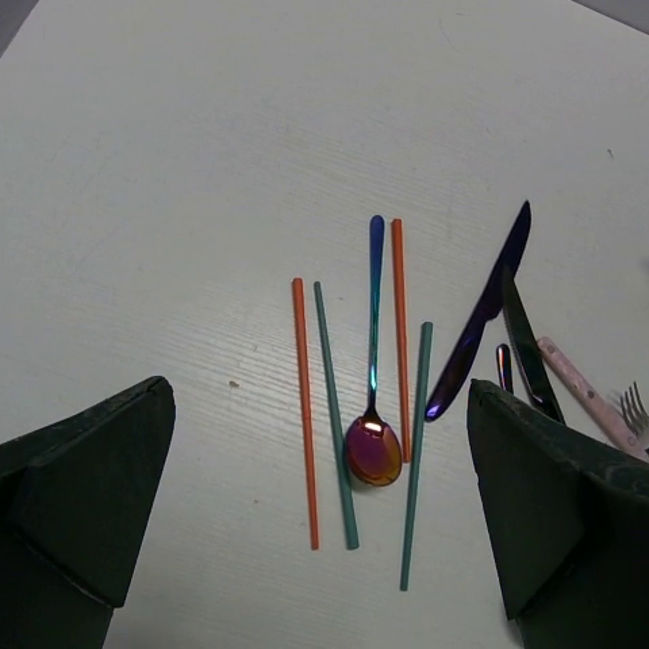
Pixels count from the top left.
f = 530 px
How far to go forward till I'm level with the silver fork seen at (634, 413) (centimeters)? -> Approx. 13.7 centimeters.
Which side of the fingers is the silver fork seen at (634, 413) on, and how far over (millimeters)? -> Right by 244 millimeters.
